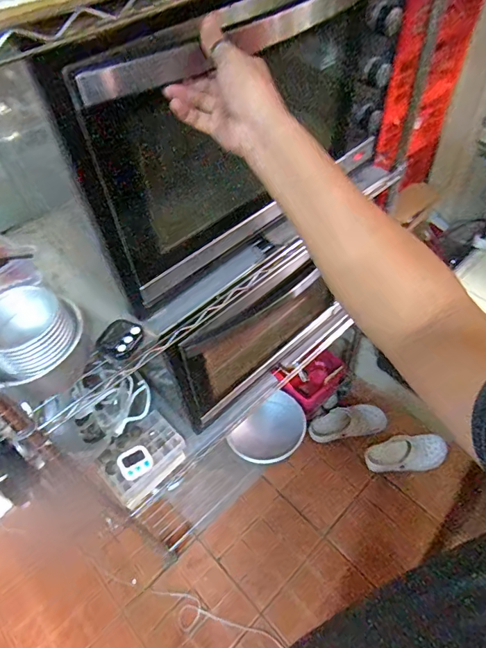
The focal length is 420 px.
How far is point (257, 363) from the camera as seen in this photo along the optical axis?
1119mm

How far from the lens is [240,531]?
1.45 meters

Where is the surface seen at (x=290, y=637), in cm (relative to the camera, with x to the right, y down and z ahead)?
(14.7, 96.6, 129.6)

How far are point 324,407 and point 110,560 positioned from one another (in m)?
0.96

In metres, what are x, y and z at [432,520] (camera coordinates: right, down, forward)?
(0.651, 0.675, 1.442)

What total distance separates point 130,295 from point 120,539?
1.22 metres

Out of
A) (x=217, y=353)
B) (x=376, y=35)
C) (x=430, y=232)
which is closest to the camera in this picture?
(x=376, y=35)

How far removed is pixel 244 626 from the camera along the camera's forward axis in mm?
1312

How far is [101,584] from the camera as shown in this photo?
4.594ft

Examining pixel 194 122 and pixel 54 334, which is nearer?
pixel 194 122

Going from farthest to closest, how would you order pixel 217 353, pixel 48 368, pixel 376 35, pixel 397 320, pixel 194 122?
pixel 217 353, pixel 376 35, pixel 48 368, pixel 194 122, pixel 397 320

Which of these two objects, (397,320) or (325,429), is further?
(325,429)

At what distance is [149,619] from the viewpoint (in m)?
1.38

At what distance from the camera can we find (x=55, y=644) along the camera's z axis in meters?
1.35

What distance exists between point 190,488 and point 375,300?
1.22m

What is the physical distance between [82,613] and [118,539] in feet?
0.76

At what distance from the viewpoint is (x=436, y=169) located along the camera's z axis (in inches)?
57.81

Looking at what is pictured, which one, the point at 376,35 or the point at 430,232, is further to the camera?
the point at 430,232

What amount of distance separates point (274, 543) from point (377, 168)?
4.021 ft

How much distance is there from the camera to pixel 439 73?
1150 millimetres

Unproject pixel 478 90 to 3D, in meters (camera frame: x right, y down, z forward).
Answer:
(0.649, -0.645, 1.161)

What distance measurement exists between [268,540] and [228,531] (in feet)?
0.47

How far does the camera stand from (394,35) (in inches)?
28.07
